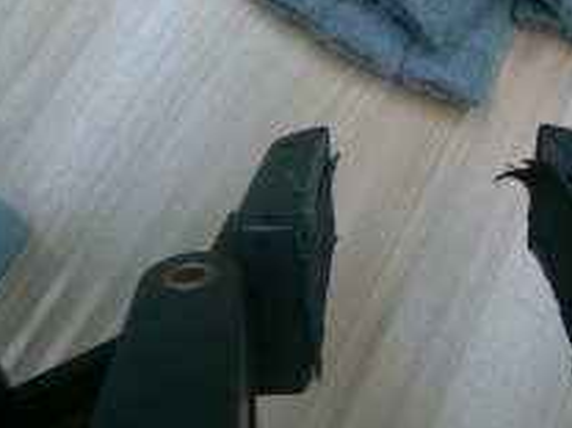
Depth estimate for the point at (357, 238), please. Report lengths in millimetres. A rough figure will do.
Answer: ~154 mm
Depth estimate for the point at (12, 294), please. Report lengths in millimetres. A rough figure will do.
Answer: ~152 mm
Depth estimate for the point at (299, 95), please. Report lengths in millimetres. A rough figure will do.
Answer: ~164 mm
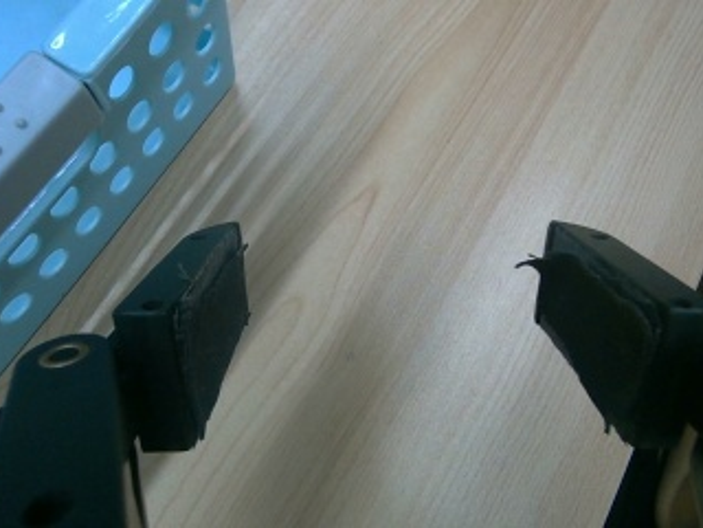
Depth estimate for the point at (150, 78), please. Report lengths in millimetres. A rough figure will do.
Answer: ~126 mm
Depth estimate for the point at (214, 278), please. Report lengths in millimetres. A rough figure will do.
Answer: ~86 mm
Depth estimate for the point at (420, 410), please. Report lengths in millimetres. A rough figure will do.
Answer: ~156 mm
